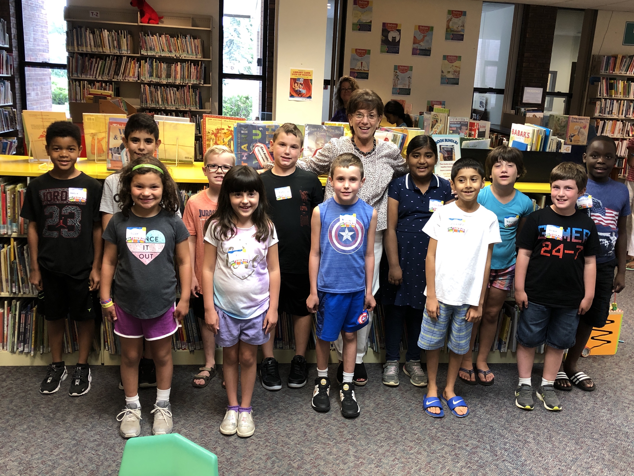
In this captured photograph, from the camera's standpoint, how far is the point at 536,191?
3.08 metres

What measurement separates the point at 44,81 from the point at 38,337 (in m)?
6.50

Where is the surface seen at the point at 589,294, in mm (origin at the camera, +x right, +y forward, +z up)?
(1364, 2623, -281)

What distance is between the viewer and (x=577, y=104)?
28.8 feet

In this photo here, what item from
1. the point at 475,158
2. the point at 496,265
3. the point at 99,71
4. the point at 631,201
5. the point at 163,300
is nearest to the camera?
the point at 163,300

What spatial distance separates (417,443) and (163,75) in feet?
20.6

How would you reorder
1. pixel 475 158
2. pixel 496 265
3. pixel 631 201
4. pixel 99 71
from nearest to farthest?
pixel 496 265, pixel 475 158, pixel 631 201, pixel 99 71

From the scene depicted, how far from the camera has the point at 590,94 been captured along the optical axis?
337 inches

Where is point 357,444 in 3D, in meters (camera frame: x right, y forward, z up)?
(0.18, 2.35, -0.92)

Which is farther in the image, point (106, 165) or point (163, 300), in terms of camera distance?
point (106, 165)

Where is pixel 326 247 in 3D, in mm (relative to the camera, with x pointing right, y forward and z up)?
(45, 2508, -47)

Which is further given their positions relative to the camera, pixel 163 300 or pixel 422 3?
pixel 422 3

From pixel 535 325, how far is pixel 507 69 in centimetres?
792

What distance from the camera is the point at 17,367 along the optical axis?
9.40 feet

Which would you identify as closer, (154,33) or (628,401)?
(628,401)

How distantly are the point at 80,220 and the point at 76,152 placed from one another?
0.32 m

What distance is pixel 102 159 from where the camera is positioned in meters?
3.08

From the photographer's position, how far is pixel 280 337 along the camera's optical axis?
3.06 m

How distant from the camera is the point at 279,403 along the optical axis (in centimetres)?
265

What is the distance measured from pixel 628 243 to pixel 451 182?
2978 millimetres

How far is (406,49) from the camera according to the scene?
791 centimetres

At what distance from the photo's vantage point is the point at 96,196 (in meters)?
2.53

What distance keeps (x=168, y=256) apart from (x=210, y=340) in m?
0.73
